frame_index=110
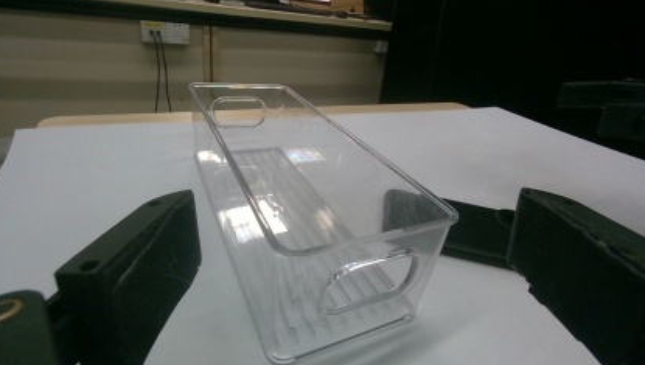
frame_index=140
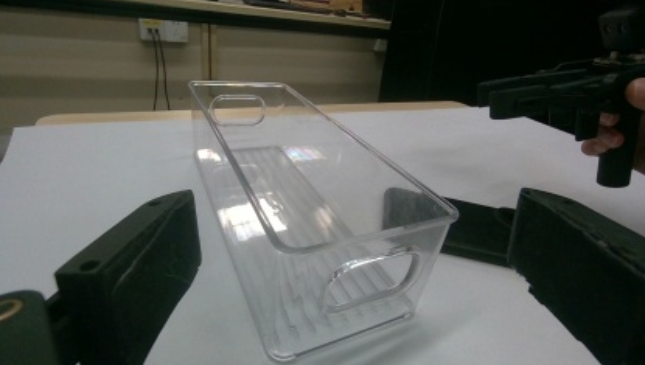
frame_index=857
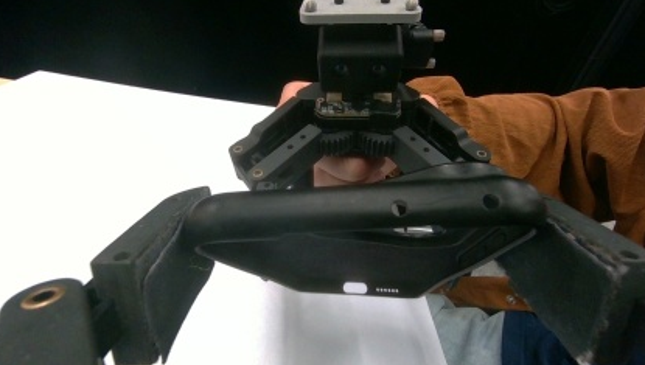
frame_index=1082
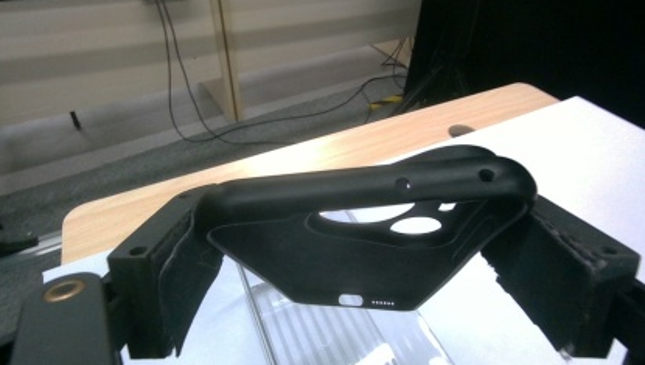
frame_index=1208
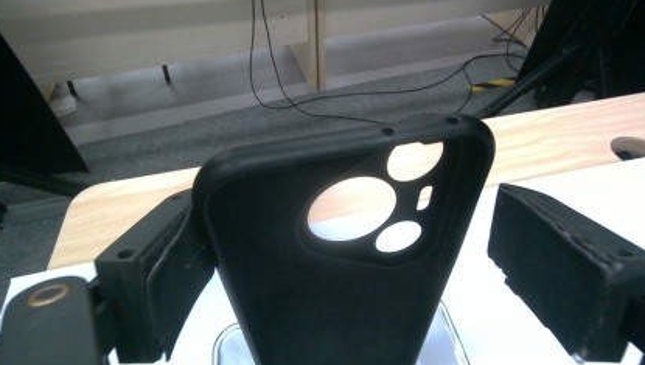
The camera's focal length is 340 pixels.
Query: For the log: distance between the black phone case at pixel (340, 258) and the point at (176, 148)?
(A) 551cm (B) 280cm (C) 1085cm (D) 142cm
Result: D
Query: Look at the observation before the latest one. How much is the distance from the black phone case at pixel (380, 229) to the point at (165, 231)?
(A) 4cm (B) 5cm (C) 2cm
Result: B
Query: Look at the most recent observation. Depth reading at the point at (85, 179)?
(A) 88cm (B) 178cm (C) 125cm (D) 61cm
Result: C
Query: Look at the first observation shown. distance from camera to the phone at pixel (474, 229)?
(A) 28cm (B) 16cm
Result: A
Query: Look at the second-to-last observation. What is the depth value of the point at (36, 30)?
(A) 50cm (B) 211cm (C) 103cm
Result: C
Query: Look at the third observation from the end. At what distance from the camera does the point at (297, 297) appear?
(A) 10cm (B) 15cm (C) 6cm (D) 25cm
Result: D
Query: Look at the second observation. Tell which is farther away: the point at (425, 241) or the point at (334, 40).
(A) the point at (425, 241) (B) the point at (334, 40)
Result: B
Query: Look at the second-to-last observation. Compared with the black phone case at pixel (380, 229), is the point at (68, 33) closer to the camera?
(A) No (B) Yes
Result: A
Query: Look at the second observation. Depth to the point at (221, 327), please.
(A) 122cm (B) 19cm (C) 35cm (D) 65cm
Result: B
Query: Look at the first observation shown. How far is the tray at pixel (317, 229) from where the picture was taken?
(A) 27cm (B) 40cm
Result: A
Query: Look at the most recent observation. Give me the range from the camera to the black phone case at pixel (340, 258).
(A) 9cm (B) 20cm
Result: A
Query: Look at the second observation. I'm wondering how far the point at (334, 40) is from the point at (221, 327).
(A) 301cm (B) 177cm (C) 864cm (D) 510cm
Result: B
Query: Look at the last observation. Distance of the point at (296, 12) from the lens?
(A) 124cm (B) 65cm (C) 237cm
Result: A
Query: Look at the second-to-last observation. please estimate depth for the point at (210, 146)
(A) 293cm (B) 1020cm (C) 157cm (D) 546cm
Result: C
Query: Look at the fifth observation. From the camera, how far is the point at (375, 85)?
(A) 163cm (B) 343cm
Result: A
